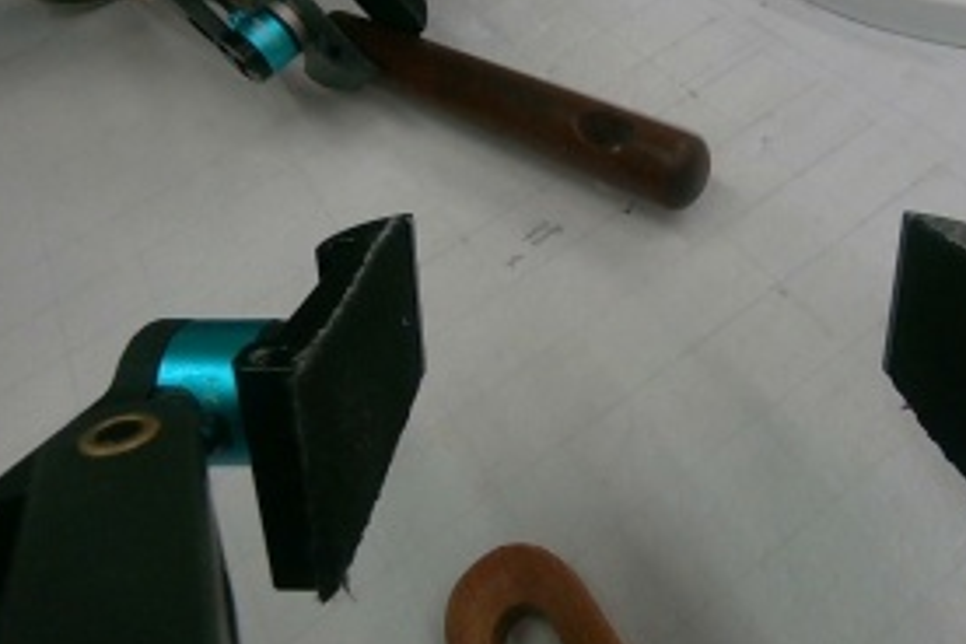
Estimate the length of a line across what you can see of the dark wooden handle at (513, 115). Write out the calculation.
Actual span ≈ 1.6 cm
Endpoints: (504, 138), (529, 77)
Span in pixels = √((529 − 504)² + (138 − 77)²) = 66 px
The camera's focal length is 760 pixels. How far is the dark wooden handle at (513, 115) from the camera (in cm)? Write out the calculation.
Distance = focal length × actual span ÷ span in pixels = 760 × 1.6 ÷ 66 = 18.4 cm
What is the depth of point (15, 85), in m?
0.272
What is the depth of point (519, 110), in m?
0.186
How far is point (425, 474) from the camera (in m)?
0.150
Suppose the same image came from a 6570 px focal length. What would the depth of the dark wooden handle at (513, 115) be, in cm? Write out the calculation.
Distance = focal length × actual span ÷ span in pixels = 6570 × 1.6 ÷ 66 = 159.3 cm
